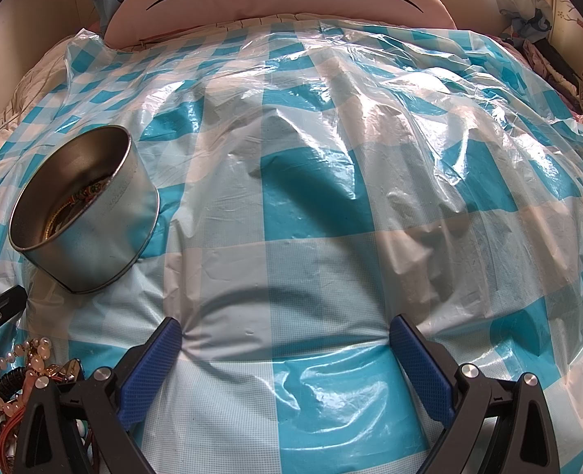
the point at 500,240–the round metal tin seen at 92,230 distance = 20.4 centimetres
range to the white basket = not in this picture
